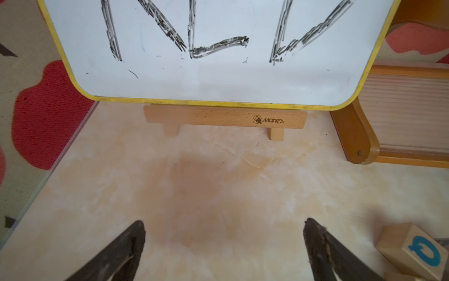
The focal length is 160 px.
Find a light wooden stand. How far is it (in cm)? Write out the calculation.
Pixel: (170, 115)
Endpoints: (146, 119), (303, 126)
Size in pixels = √((303 - 146)² + (126 - 119)²) = 157 px
Real size ≈ 19.0 cm
Depth = focal length × real size / size in pixels = 160 × 19.0 / 157 = 19.4 cm
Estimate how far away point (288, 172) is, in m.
0.208
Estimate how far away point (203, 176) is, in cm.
20.5
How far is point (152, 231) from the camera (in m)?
0.173
